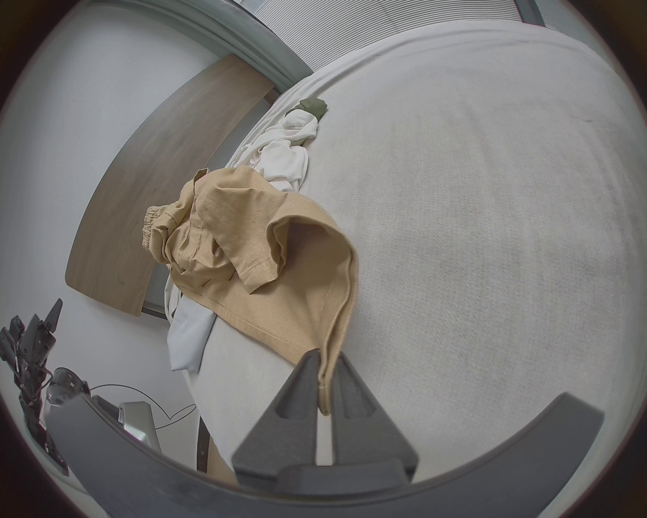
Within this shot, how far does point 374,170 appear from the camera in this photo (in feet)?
0.494

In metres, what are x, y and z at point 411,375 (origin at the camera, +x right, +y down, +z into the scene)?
(0.048, 0.062, 0.077)

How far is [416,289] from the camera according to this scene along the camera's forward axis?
0.093 metres

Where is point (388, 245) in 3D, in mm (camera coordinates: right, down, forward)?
(44, -10, 113)

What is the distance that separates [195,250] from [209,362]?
6.42 inches

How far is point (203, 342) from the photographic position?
0.721 ft

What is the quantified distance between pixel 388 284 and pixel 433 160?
0.352 feet

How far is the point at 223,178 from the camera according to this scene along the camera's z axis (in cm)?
15.4

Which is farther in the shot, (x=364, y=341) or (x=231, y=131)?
(x=231, y=131)

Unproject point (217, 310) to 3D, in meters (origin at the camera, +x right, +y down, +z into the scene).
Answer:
(-0.137, 0.066, 0.203)

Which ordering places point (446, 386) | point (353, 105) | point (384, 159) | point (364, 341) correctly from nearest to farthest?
point (446, 386) < point (364, 341) < point (384, 159) < point (353, 105)

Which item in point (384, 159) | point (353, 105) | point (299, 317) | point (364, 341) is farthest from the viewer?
point (353, 105)

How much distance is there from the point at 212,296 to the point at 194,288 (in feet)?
0.175

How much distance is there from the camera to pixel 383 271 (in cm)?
11.0

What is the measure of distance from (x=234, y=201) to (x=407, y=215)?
0.147 m

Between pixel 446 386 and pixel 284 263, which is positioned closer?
pixel 446 386

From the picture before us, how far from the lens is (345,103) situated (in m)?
0.247

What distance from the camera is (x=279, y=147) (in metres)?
0.225

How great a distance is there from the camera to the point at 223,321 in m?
0.213

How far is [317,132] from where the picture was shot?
0.851 feet

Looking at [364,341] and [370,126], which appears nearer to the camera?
[364,341]

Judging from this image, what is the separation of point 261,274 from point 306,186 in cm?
12.4

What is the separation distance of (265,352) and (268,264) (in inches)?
3.21
